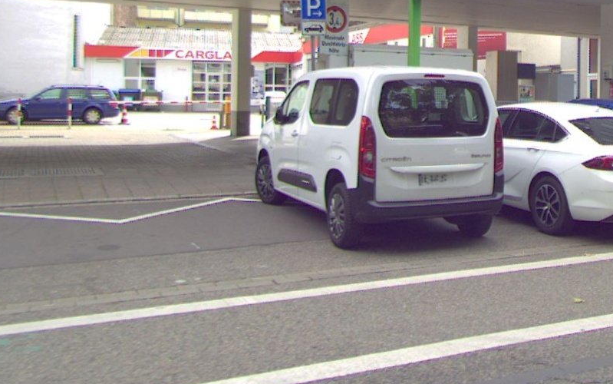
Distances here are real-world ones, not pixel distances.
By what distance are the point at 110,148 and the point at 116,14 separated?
5613 centimetres

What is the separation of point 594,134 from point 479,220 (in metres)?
1.61

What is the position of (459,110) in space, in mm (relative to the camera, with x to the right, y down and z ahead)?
(1616, -813, 7919)

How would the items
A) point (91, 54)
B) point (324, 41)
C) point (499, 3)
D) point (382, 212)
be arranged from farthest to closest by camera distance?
point (91, 54), point (499, 3), point (324, 41), point (382, 212)

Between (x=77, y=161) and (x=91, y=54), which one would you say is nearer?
(x=77, y=161)

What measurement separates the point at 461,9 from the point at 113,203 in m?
15.4

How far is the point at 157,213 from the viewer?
947 centimetres

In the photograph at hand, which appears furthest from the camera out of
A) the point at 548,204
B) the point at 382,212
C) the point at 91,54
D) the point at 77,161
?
the point at 91,54

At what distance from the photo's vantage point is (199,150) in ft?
50.3

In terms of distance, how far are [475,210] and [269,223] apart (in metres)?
2.36

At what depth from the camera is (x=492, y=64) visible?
1693 centimetres

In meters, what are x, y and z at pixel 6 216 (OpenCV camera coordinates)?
(-3.21, 0.21, 9.40)

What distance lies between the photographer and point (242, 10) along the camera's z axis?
2270 cm

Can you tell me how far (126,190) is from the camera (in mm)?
10982

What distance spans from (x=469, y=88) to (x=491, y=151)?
2.25ft

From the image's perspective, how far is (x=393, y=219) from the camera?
922cm

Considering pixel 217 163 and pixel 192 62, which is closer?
pixel 217 163

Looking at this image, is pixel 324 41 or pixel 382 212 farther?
pixel 324 41

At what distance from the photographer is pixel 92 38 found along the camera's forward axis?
5300 centimetres

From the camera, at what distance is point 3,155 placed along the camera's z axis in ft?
46.9

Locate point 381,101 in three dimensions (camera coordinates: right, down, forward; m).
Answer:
(0.75, -0.85, 7.53)

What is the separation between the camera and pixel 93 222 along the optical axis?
911 cm

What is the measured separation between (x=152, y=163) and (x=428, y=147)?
22.3 feet
